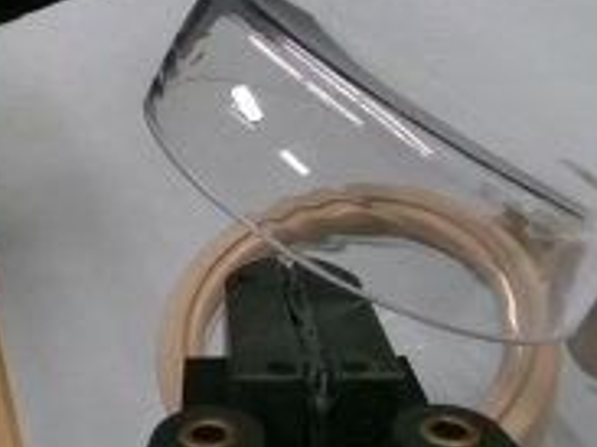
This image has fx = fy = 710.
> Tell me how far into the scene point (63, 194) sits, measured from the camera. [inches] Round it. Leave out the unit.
13
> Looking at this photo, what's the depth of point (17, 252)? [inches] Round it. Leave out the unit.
12
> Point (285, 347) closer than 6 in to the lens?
Yep
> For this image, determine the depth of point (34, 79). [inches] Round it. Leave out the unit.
16
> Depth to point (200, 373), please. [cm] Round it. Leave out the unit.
9
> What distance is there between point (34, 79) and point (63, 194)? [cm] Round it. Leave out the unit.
11
